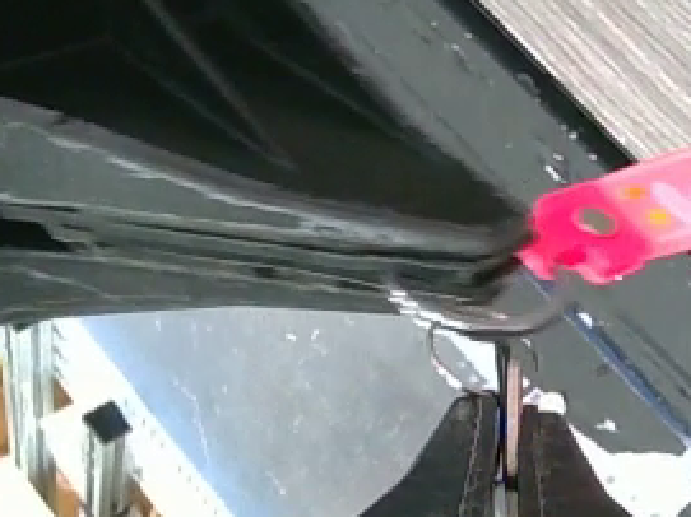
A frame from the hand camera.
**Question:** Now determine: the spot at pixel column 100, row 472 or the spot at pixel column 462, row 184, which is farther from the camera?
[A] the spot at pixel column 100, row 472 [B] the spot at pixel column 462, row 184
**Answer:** A

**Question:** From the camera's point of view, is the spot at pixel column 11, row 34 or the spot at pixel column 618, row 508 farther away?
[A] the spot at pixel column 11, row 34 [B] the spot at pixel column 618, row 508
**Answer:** A

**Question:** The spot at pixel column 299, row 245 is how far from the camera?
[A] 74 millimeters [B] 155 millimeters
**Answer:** B

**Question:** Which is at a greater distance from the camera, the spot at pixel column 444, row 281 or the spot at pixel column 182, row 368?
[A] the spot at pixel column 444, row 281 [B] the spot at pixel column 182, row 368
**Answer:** B

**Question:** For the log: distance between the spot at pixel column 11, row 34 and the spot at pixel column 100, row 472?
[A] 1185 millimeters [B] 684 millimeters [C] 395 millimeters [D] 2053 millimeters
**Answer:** B

